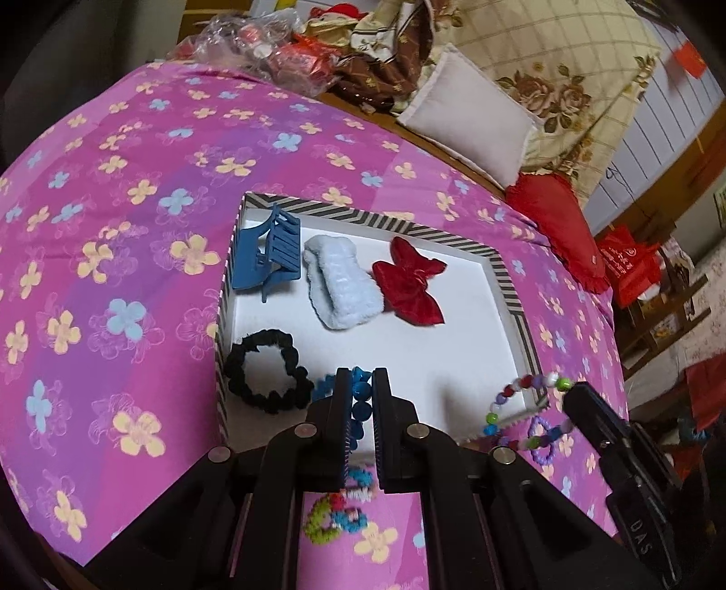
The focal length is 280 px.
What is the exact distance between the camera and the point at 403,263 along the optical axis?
0.290 m

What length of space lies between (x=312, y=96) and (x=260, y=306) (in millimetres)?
539

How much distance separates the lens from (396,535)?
16.7 cm

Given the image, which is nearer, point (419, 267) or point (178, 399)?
point (178, 399)

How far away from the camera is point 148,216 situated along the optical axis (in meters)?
0.207

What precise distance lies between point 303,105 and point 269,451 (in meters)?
0.567

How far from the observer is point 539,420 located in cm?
28.3

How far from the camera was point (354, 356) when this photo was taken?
0.231 metres

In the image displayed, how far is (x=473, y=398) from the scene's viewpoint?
0.261m

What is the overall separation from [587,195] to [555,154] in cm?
19.6

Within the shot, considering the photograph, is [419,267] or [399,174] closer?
[419,267]

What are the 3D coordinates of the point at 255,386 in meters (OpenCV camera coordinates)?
(-0.078, 0.059, 0.186)

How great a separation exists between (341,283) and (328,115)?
0.415 m

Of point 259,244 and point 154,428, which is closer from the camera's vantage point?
point 154,428

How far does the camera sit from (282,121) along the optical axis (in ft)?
1.219

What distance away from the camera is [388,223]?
289mm

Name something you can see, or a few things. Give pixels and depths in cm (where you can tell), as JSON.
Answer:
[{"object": "big white tray", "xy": [454, 326], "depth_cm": 29.6}, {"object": "blue bead bracelet", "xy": [360, 399]}]

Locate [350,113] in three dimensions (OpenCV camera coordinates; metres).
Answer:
(-0.031, -0.477, 0.578)
